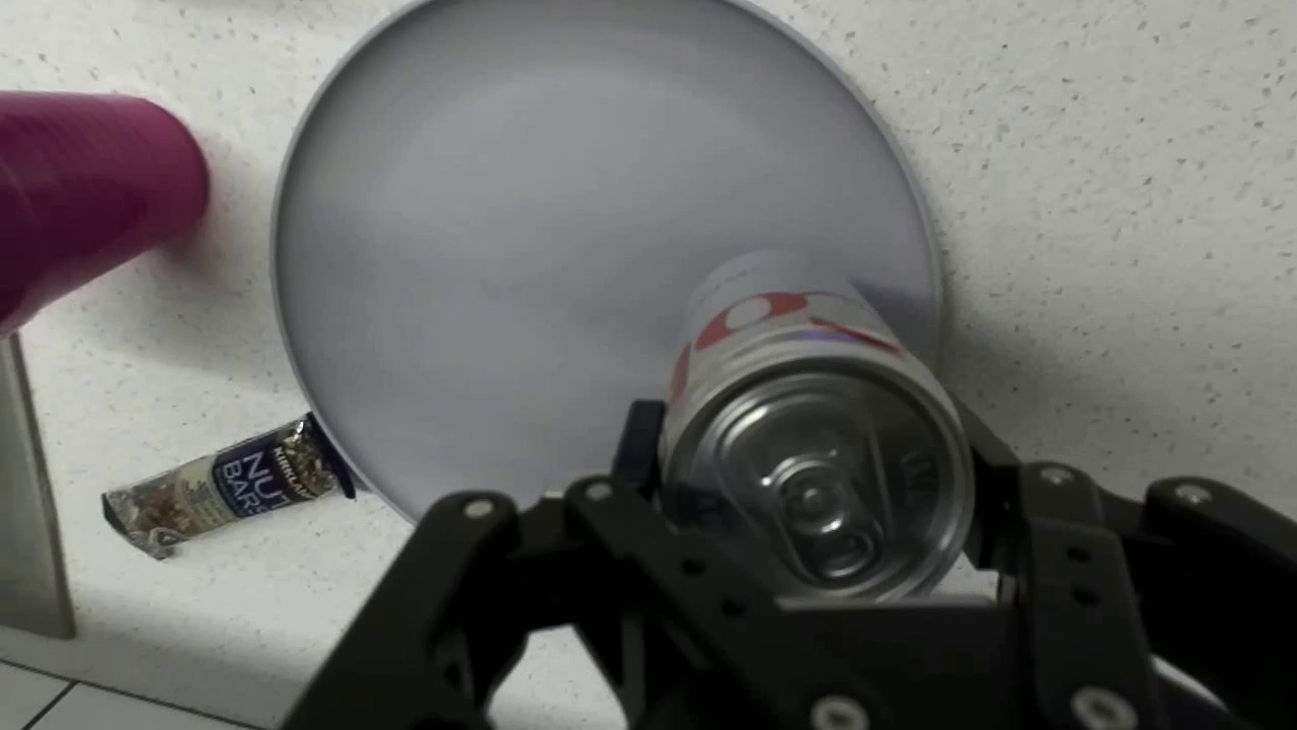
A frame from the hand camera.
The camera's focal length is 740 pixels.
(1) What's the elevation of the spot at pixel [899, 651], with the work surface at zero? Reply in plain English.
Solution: Its height is 21 cm.
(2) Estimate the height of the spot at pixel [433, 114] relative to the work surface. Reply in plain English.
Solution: Its height is 0 cm.
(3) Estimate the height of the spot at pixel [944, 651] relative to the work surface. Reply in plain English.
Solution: Its height is 21 cm.
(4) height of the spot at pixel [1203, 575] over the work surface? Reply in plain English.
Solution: It's 18 cm up.
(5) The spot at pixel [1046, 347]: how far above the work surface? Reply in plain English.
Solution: Its height is 0 cm.
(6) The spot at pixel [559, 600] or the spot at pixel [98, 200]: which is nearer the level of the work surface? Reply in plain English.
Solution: The spot at pixel [98, 200] is lower.
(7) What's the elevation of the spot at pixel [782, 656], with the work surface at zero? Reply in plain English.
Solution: It's 22 cm up.
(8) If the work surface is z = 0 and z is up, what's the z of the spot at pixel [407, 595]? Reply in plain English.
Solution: It's 21 cm up.
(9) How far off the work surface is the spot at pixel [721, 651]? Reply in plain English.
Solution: Its height is 22 cm.
